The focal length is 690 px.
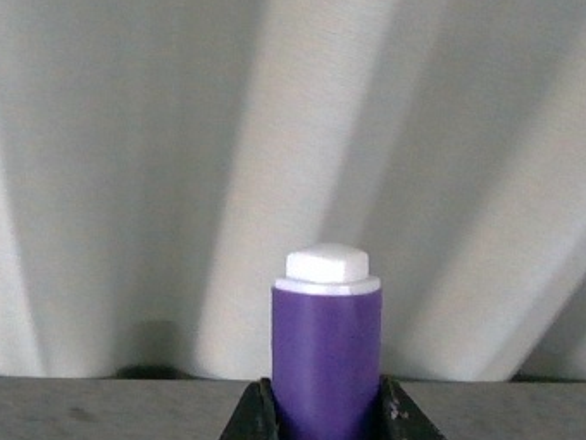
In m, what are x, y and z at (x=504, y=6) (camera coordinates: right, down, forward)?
(0.096, -0.097, 0.326)

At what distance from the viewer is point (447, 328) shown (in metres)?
0.471

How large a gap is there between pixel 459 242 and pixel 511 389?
0.140 m

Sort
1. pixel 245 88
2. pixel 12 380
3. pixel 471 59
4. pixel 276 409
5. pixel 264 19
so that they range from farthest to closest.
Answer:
pixel 12 380 → pixel 471 59 → pixel 245 88 → pixel 264 19 → pixel 276 409

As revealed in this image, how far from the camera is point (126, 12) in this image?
28.6cm

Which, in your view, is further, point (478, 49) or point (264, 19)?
point (478, 49)

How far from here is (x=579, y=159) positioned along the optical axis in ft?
1.185

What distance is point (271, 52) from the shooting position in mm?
299

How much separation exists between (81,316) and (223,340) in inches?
3.58

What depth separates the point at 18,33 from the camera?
10.13 inches

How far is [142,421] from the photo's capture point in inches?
16.38

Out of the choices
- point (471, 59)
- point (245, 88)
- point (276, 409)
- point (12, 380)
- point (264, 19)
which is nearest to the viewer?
point (276, 409)

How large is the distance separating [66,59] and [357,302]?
0.753 feet

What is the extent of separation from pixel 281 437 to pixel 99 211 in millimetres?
285

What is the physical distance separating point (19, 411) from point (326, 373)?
372 mm

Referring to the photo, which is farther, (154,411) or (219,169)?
(154,411)

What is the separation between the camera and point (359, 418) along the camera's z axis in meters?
0.088

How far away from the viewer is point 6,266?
0.340m

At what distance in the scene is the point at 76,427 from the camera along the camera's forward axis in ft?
1.323

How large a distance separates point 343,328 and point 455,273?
371 mm

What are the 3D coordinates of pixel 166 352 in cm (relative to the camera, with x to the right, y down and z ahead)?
(-8.7, 9.1, 46.4)

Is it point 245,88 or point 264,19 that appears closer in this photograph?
point 264,19

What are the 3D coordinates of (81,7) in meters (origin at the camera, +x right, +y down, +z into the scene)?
(-0.083, -0.083, 0.270)
